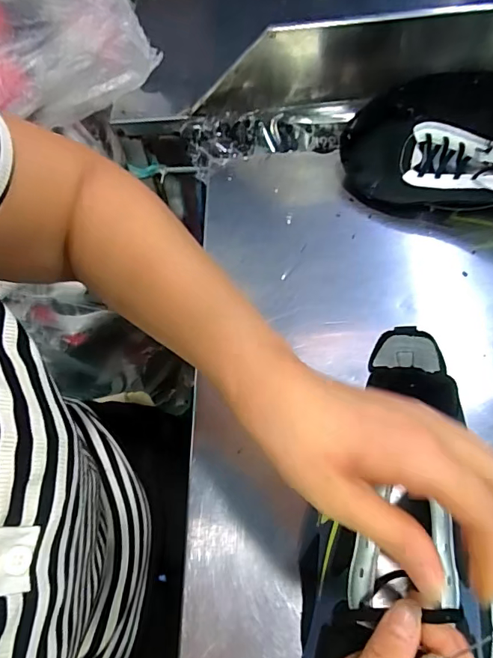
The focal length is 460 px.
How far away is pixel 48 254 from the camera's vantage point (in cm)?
29.7

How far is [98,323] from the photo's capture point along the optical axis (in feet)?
2.375

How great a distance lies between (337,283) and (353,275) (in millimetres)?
18

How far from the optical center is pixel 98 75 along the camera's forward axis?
55.2cm

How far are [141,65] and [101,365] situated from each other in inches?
17.85

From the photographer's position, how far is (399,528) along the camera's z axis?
0.629 ft

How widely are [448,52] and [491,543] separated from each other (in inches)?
23.83

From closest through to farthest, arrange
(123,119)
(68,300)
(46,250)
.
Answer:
1. (46,250)
2. (123,119)
3. (68,300)

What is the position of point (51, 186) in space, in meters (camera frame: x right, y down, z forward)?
(-0.112, -0.081, 0.280)

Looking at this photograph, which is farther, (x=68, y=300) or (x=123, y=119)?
(x=68, y=300)

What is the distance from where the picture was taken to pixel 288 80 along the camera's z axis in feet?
1.820

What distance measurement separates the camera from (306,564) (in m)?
0.303

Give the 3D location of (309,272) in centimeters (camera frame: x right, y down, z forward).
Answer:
(6.4, -5.5, 46.3)

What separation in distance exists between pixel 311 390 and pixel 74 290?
0.534m

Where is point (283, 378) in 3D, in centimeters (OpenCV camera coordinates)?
(1.8, 2.5, 22.1)

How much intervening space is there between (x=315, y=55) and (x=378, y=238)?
0.219 metres

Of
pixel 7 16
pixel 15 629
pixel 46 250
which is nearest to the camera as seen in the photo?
pixel 15 629

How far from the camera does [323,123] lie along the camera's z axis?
0.579 metres

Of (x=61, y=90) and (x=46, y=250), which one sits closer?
(x=46, y=250)

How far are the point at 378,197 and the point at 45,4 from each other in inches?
16.24

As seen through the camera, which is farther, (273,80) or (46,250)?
(273,80)

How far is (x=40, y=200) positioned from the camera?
0.905 ft

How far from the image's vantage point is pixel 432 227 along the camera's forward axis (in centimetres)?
49.5
